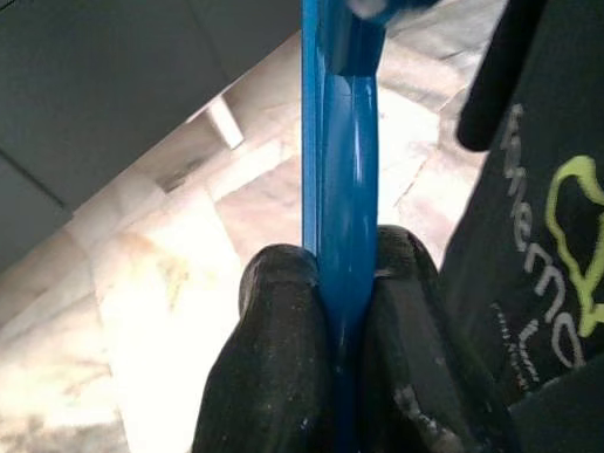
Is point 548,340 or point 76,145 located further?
point 76,145

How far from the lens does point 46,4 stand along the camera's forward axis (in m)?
0.66

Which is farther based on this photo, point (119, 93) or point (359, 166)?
point (119, 93)

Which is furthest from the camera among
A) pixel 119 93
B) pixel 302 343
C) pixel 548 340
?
pixel 119 93

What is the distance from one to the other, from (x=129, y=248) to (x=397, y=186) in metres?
0.61

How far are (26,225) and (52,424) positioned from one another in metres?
0.39

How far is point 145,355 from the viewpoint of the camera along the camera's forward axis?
950mm

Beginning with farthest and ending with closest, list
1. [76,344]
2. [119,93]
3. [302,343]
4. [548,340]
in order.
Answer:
[76,344], [119,93], [548,340], [302,343]

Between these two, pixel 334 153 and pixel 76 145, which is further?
pixel 76 145

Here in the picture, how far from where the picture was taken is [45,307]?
1061 millimetres

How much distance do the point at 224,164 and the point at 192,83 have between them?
0.918ft

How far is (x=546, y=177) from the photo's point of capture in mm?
265

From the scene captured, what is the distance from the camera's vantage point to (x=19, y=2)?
633 millimetres

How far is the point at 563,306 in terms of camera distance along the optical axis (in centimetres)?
24.1

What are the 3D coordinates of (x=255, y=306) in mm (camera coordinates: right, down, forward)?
(-7, 12, 72)

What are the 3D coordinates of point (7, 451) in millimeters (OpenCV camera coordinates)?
(-570, 435, 913)

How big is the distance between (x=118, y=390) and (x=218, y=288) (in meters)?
0.27

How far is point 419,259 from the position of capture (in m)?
0.08

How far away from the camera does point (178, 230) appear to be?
1083mm

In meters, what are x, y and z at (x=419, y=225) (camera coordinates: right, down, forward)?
(0.235, -0.002, 0.960)

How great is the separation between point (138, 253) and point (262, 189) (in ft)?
1.03

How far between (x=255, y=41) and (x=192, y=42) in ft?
0.43

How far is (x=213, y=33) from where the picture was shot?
33.96 inches
